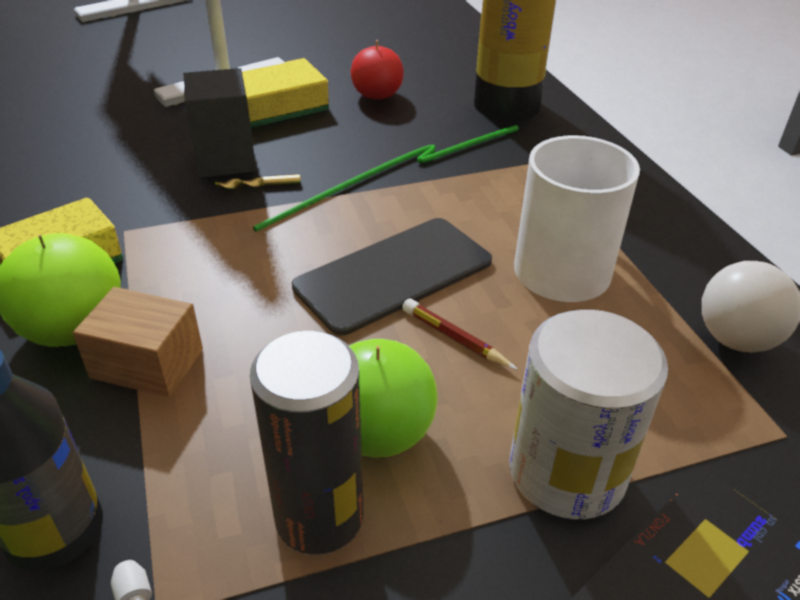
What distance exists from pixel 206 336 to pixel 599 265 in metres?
0.307

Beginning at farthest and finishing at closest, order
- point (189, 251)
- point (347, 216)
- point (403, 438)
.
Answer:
point (347, 216) → point (189, 251) → point (403, 438)

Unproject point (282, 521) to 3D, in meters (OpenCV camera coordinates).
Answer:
(-0.065, 0.123, 0.419)

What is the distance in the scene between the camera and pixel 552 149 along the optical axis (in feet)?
1.959

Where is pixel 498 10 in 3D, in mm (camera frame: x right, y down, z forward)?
(100, -294, 764)

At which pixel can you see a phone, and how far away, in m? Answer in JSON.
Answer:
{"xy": [389, 275], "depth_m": 0.614}

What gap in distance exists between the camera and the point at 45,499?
0.394m

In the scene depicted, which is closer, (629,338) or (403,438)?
(629,338)

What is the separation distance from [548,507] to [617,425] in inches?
3.35

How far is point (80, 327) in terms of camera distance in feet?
1.667

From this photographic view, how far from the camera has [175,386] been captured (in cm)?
52.7

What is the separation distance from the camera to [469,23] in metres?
1.047

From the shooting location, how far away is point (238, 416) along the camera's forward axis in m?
0.511

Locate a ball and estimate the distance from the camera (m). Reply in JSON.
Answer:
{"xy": [751, 306], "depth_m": 0.523}

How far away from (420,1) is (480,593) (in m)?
0.916

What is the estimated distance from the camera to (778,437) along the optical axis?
50.4 cm

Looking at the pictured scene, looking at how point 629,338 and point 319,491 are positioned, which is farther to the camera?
point 629,338

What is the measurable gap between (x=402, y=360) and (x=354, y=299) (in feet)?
0.466

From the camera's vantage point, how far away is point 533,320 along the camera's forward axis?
588 millimetres
